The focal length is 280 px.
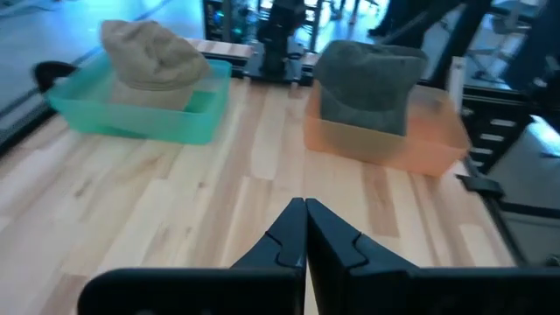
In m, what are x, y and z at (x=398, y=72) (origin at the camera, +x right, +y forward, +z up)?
(0.165, 0.399, 0.125)

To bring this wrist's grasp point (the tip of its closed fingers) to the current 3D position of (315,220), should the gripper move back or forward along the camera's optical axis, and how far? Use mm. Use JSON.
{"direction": "back", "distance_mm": 25}

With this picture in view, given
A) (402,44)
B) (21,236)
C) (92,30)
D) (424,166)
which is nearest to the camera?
(21,236)

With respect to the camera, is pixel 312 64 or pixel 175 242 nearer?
pixel 175 242

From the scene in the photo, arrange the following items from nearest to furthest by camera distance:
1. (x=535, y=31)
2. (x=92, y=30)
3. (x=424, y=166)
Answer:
1. (x=424, y=166)
2. (x=535, y=31)
3. (x=92, y=30)

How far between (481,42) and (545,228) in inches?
93.44

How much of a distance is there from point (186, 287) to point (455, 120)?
53.5cm

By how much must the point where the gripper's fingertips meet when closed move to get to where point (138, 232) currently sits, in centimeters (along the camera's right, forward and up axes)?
(-18.6, 23.6, -6.9)

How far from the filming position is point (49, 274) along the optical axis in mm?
301

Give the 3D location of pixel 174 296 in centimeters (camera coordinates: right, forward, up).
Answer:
(-1.3, 3.5, -1.7)

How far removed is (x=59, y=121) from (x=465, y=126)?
840mm

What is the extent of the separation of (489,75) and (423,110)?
2.849 meters

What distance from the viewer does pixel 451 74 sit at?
56.8cm

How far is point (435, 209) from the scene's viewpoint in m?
0.412

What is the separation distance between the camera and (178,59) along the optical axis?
495mm

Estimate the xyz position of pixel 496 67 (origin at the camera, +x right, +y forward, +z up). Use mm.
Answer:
(2111, 2755, 909)

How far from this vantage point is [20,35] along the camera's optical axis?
97.95 inches

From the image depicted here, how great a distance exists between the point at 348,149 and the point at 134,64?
0.372 meters

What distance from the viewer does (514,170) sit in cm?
185.8

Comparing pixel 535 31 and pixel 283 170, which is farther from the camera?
pixel 535 31

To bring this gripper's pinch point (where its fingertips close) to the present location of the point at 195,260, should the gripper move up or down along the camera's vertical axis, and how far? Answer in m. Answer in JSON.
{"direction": "down", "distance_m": 0.097}

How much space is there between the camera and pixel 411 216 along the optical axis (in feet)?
1.310

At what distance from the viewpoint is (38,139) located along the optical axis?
0.447 metres

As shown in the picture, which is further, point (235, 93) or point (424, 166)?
point (235, 93)

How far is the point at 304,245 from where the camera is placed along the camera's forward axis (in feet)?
0.222

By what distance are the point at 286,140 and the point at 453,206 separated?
0.920 feet

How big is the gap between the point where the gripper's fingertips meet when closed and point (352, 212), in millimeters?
304
